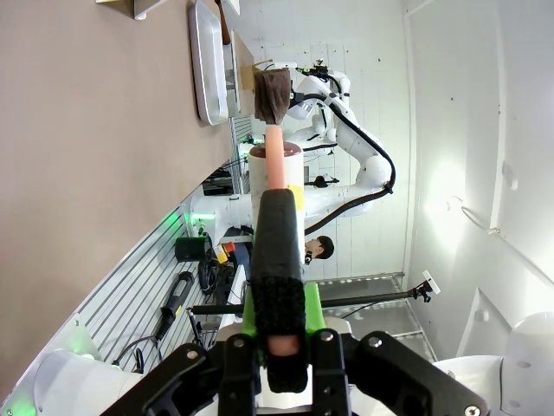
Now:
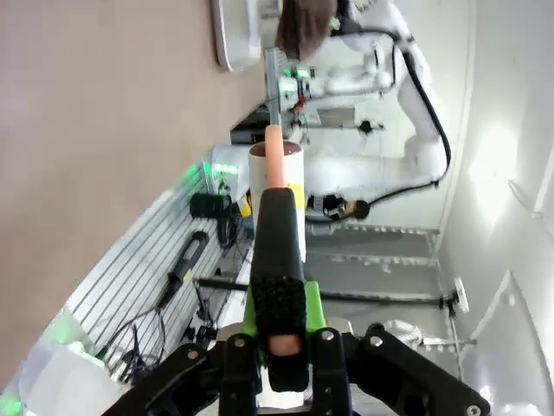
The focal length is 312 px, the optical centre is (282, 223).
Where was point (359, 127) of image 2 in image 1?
[314, 183]
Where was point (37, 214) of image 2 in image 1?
[85, 198]
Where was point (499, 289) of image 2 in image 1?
[471, 310]
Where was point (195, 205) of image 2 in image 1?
[179, 248]
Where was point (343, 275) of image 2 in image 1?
hidden
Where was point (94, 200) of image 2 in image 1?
[123, 203]
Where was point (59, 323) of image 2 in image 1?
[74, 333]
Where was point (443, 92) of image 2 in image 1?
[388, 139]
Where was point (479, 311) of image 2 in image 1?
[457, 335]
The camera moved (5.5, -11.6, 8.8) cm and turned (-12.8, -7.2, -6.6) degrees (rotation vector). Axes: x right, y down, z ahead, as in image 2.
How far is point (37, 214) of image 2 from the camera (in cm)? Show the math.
In image 1: (85, 198)
Lens distortion: too large to triangulate
Estimated depth ≈ 23.6 cm
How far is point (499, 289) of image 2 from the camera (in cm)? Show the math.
In image 1: (471, 310)
Lens distortion: too large to triangulate
Estimated depth ≈ 242.3 cm
